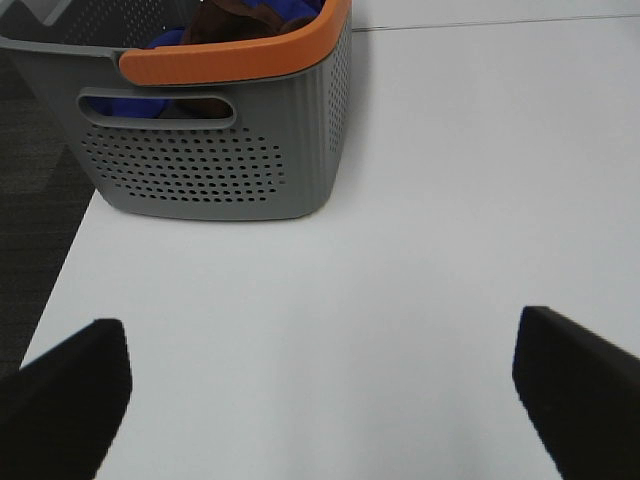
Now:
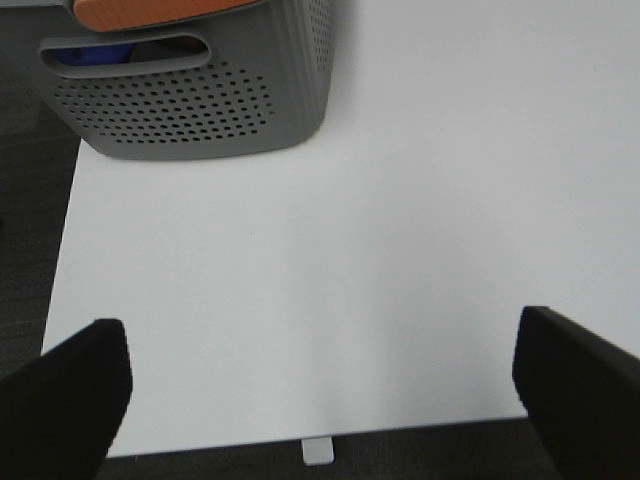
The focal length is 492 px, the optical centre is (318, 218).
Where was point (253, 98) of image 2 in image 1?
[267, 166]
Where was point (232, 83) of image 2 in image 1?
[250, 149]
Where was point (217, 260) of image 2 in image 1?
[208, 319]
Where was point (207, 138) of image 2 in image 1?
[217, 200]
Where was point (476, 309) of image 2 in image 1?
[467, 396]
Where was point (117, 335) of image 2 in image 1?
on the gripper
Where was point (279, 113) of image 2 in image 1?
[289, 183]
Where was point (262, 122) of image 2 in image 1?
[272, 190]
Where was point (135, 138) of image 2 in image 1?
[148, 193]
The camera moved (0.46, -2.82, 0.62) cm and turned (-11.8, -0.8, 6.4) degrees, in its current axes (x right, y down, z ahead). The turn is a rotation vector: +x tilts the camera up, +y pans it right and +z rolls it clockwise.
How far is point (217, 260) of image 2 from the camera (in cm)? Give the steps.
Match in image 1: (208, 319)
Lens distortion: small
Corrected for the turn = (208, 319) rotated by (11.8, 0.8, -6.4) degrees = (224, 227)
Shift in y = 227 − 260 = -33 px
Pixels from centre = 227 − 218 = 9 px
Depth = (focal length × move down − pixels from centre × move ahead) / shift = (492 × (-2.82) − 9 × 0.62) / (-33) = (-1387.44 − 5.58) / (-33) = -1393.02 / (-33) = 42.2 cm
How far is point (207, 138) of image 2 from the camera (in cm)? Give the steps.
Match in image 1: (217, 200)
Lens distortion: small
Corrected for the turn = (217, 200) rotated by (11.8, 0.8, -6.4) degrees = (214, 108)
Shift in y = 108 − 138 = -30 px
Pixels from centre = 108 − 218 = -110 px
Depth = (focal length × move down − pixels from centre × move ahead) / shift = (492 × (-2.82) − (-110) × 0.62) / (-30) = (-1387.44 − (-68.2)) / (-30) = -1319.24 / (-30) = 44.0 cm
